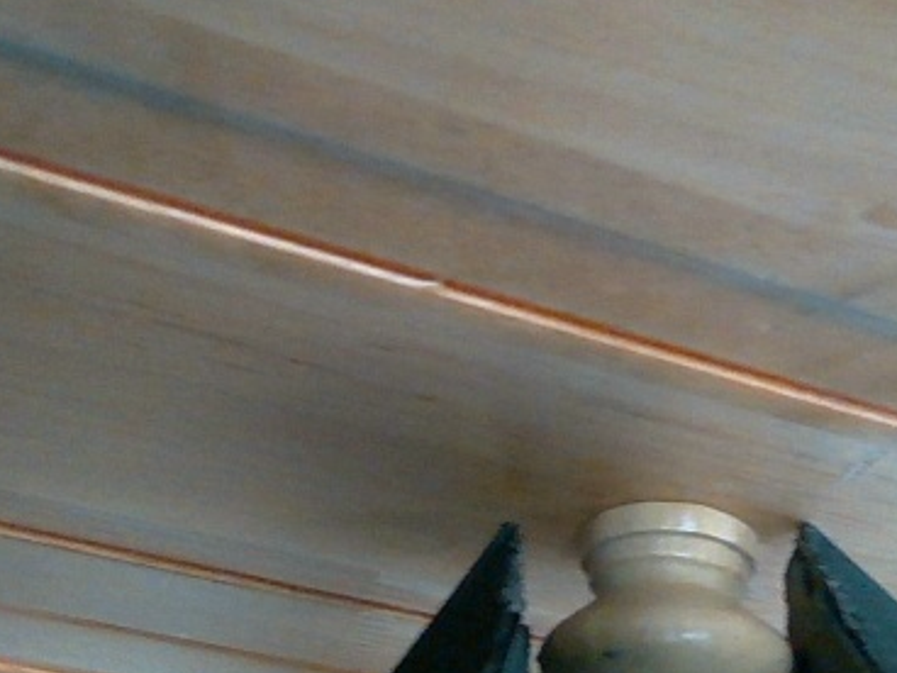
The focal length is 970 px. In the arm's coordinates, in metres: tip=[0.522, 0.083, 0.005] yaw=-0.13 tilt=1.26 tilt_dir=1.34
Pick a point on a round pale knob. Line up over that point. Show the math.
Round pale knob: pixel (671, 654)
Spot straight below the gripper: (633, 547)
Gap right in the image ≈ -0.001 m
Gap up in the image ≈ -0.014 m
Image right, in the arm's axes = (cos(yaw), sin(yaw)) = (cos(-0.13), sin(-0.13)) = (0.992, -0.130)
Image up, in the arm's axes = (-sin(yaw), cos(yaw)) = (0.130, 0.992)
Move = gap right · image right + gap up · image up = -0.001 · (0.992, -0.130) + (-0.014) · (0.130, 0.992) = (-0.003, -0.014) m
Goal = tip + move = (0.522, 0.083) + (-0.003, -0.014) = (0.519, 0.069) m
Distance to move = √((-0.003)² + (-0.014)²) = 0.014 m
Lined up already (within 0.02 m)? 0.014 < 0.02, so yes
